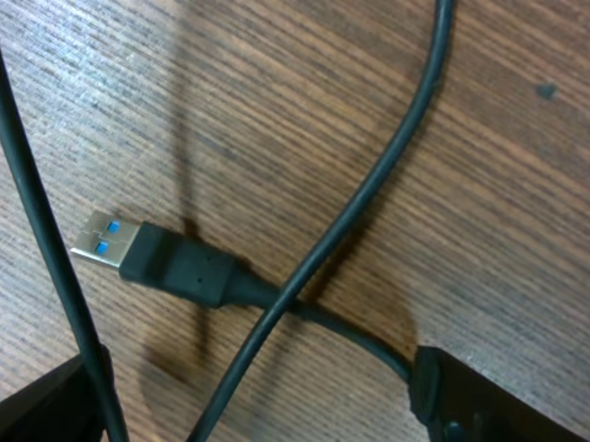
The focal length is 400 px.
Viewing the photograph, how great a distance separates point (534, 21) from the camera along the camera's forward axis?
0.318 feet

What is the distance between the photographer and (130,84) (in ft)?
0.323

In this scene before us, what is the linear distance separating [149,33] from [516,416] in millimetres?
111

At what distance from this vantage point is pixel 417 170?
0.329 ft

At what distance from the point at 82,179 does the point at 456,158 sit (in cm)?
9.5

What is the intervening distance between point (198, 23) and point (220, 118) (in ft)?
0.078

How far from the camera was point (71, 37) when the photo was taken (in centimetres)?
9.7

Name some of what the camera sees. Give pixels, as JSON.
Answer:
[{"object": "thin black cables", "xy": [370, 184]}]

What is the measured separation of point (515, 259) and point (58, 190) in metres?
0.118

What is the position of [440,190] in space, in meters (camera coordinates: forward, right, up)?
(0.101, 0.036, 0.007)

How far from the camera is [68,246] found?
0.102 metres

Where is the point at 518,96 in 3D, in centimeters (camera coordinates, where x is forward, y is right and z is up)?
(9.9, 5.3, 3.0)

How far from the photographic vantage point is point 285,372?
105 mm

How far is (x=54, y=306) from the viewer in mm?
104

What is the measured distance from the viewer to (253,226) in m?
0.102
